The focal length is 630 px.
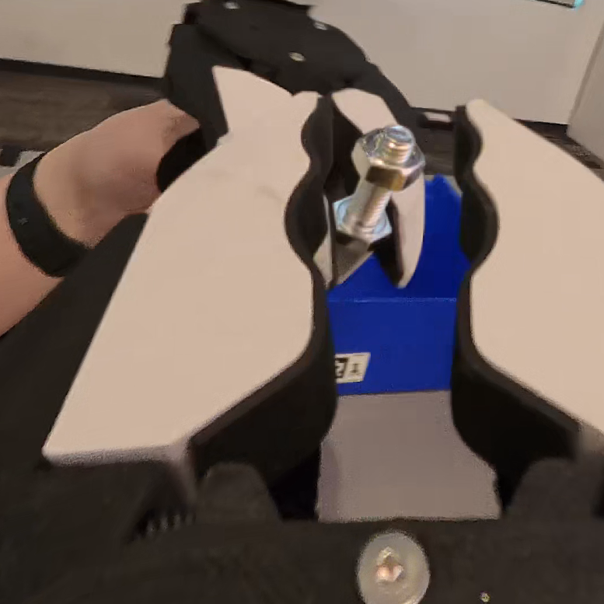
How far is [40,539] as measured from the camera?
0.223ft

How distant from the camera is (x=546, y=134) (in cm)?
347.0

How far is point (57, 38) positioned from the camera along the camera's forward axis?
2.665 meters

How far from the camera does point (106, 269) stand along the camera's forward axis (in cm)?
9.2

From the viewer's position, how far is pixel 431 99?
3.178 meters
